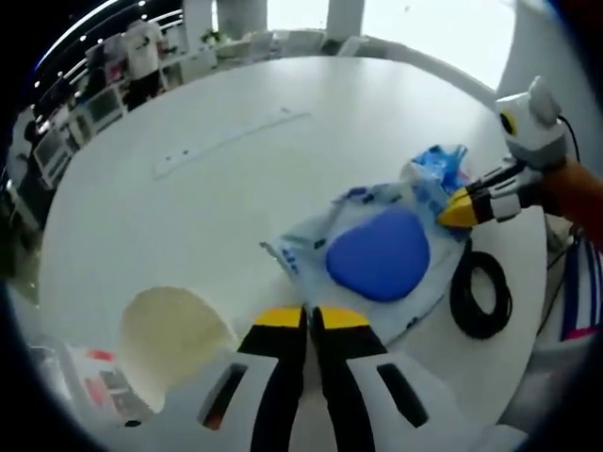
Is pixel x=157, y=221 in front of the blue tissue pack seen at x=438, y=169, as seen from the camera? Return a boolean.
true
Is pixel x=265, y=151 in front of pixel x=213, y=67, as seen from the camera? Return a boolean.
true
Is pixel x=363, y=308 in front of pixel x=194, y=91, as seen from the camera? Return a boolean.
true
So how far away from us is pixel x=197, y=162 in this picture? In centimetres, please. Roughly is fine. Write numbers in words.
twenty-five centimetres
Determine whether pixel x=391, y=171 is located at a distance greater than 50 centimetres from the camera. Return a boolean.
false
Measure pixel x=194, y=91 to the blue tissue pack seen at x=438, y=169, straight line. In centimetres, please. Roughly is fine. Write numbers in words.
sixty-eight centimetres
